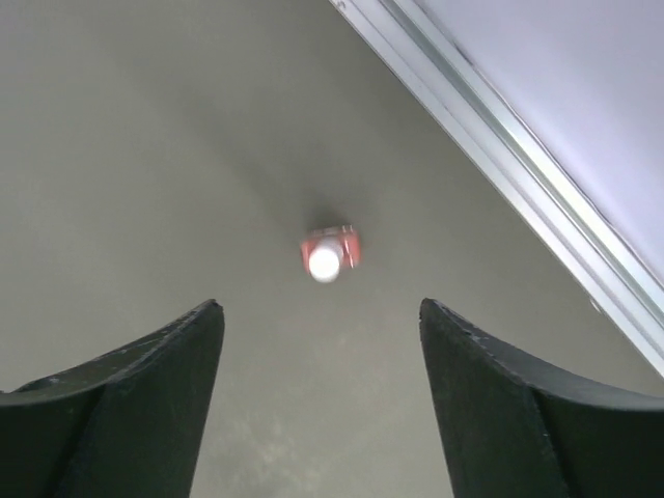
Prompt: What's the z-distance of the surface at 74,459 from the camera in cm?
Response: The depth is 6.1 centimetres.

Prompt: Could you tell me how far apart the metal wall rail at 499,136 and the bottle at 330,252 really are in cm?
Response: approx 13.6 centimetres

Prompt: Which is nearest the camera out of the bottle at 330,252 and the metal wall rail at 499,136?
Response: The bottle, it seems.

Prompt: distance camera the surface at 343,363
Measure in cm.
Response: 28.3 centimetres or so.

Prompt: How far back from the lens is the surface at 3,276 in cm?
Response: Roughly 29.4 centimetres from the viewpoint.

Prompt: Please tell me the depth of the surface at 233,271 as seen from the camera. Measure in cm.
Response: About 27.9 centimetres.

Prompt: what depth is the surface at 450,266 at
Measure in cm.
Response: Roughly 26.7 centimetres.

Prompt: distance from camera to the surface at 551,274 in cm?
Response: 26.2 centimetres from the camera.

